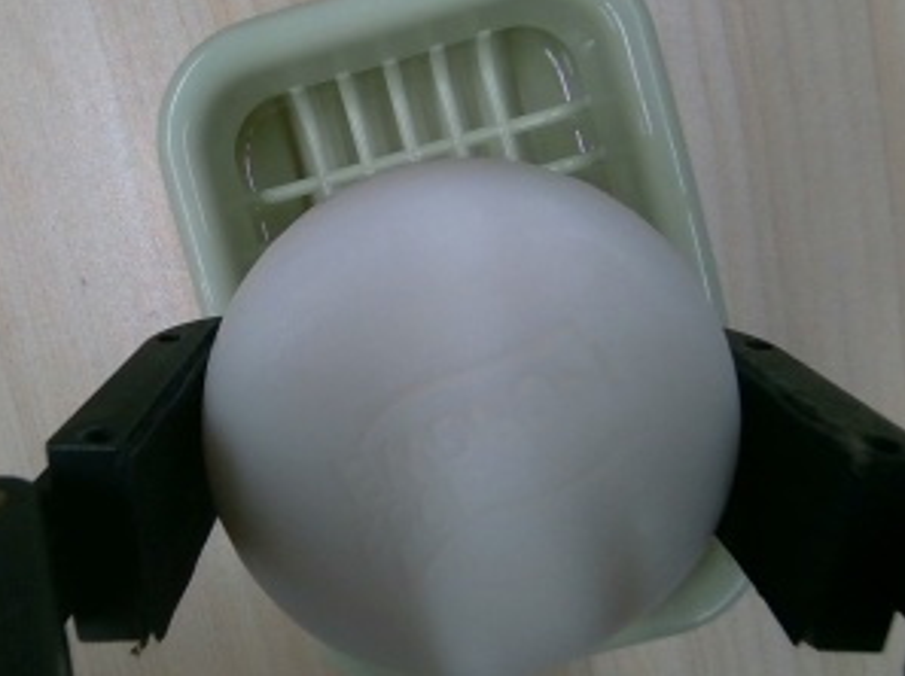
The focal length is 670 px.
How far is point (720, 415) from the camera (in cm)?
7.3
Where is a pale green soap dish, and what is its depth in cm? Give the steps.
Position in the image: (479, 59)
Edge pixels: (162, 131), (677, 125)
Span in pixels = sqrt((677 - 162)**2 + (131 - 125)**2) = 515 px
Real span ~ 8.4 cm
Depth = focal length * real span / span in pixels = 670 * 8.4 / 515 = 10.9 cm
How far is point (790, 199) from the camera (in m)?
0.142
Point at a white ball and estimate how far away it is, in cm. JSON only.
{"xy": [470, 403], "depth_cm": 6.6}
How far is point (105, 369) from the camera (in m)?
0.148
